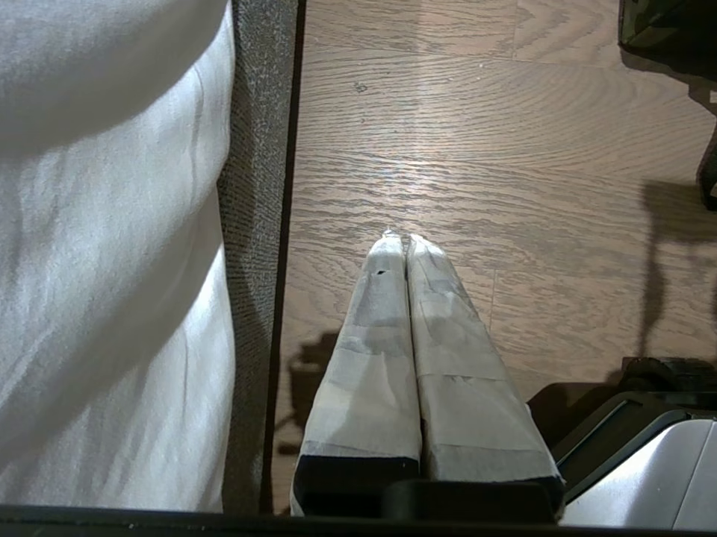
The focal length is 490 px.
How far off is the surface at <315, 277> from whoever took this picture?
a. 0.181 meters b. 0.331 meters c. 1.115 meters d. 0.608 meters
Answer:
d. 0.608 meters
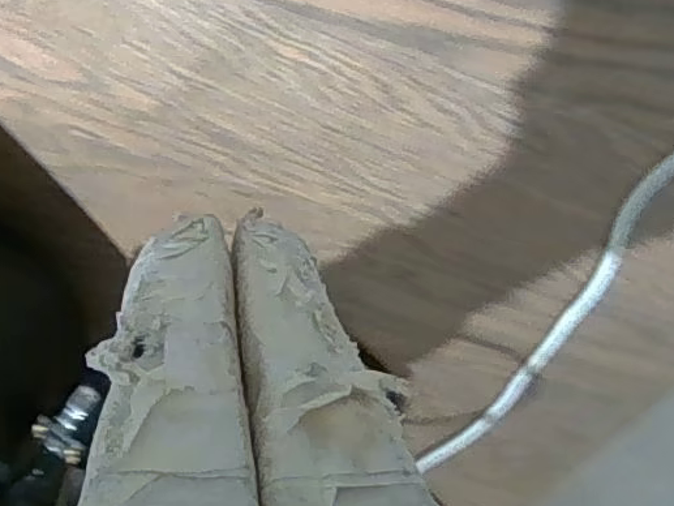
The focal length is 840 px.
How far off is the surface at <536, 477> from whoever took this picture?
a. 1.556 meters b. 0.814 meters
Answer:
b. 0.814 meters
